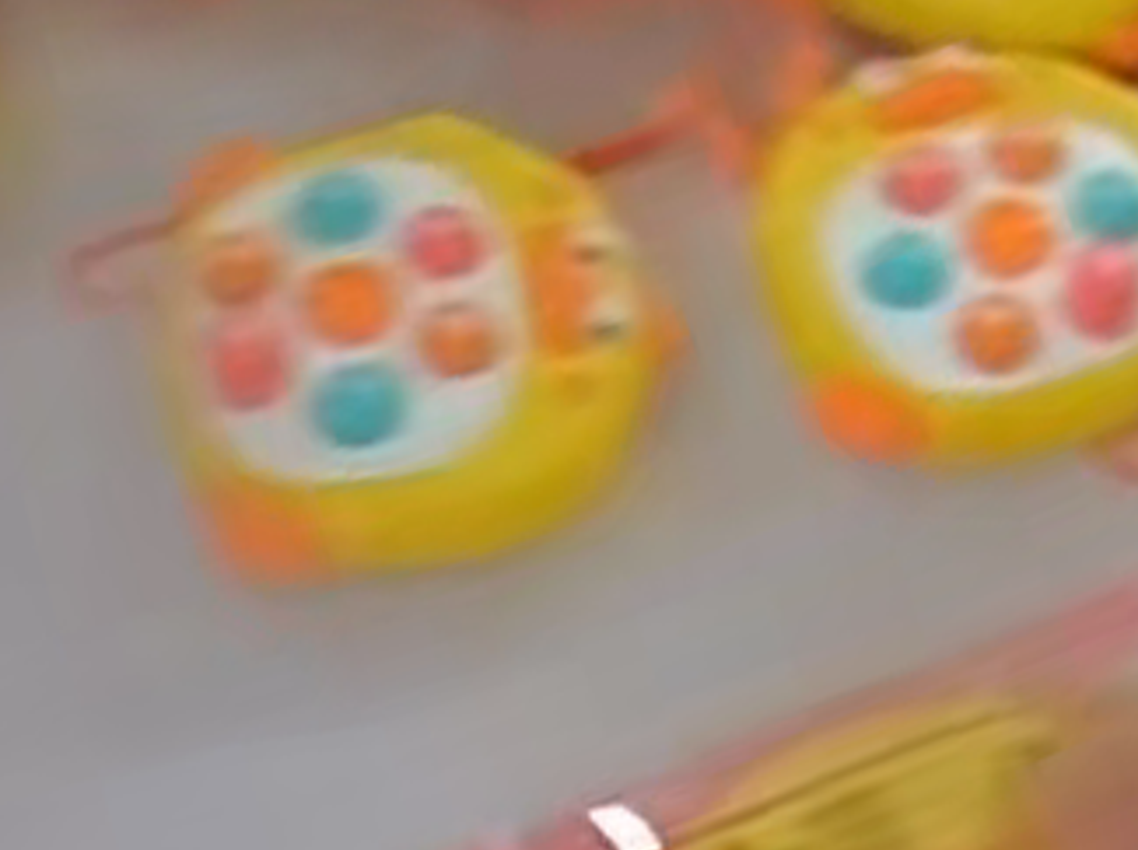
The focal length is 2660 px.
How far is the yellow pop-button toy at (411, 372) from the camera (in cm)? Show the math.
Opposite edges: (158, 343), (671, 343)
Actual size ≈ 9.1 cm
Size in pixels = 671 − 158 = 513 px
Distance from the camera = focal length × actual size ÷ size in pixels = 2660 × 9.1 ÷ 513 = 47.2 cm
